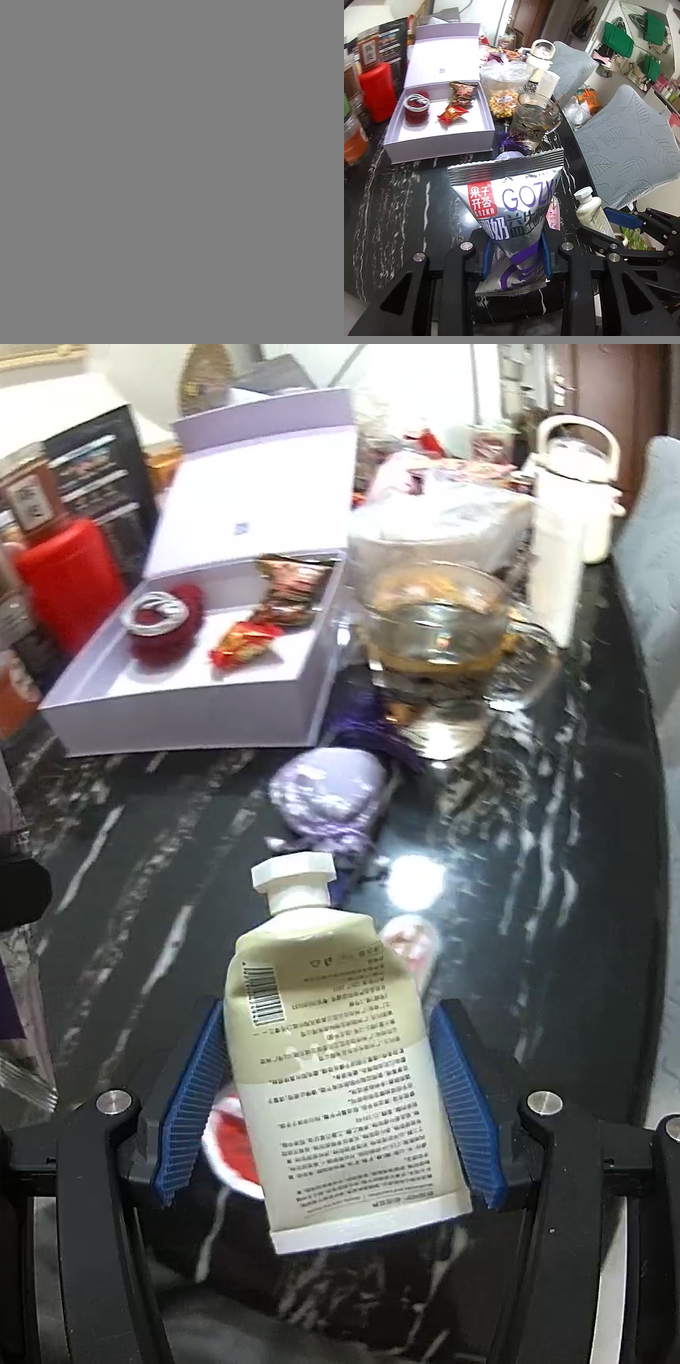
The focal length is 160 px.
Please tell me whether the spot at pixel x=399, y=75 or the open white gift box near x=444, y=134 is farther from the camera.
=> spot at pixel x=399, y=75
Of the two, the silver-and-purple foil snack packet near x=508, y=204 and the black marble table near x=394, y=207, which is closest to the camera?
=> silver-and-purple foil snack packet
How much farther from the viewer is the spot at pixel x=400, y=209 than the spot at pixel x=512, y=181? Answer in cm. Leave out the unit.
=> 13.8
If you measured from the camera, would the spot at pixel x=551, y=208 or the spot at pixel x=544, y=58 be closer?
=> spot at pixel x=551, y=208
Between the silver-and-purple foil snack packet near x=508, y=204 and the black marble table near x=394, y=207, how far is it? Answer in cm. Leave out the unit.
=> 25.7
